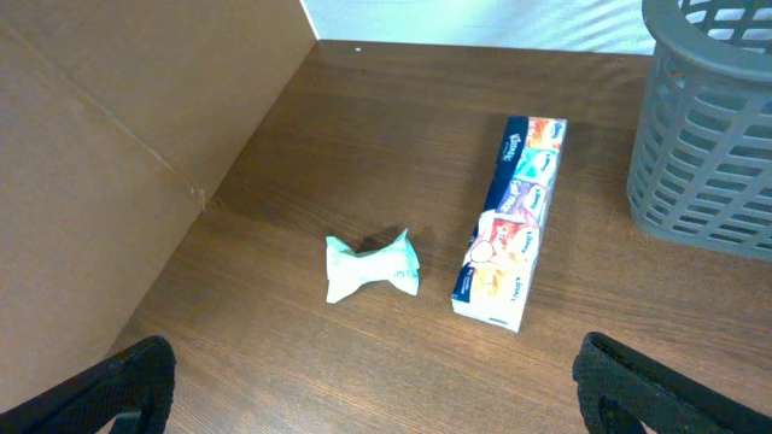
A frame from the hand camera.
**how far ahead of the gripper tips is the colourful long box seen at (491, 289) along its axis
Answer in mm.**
~261 mm

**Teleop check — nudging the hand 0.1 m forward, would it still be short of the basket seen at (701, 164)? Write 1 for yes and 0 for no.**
1

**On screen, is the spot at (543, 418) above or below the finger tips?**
Below

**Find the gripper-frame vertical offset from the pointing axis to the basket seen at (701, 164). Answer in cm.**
Down 2.2 cm

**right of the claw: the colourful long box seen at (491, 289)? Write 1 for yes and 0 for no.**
1

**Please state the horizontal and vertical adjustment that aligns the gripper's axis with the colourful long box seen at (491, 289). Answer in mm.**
Right 108 mm / down 173 mm

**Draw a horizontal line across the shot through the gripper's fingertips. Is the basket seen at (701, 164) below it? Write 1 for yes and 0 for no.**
0

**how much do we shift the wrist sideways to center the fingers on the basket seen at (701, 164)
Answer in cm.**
Right 24.2 cm

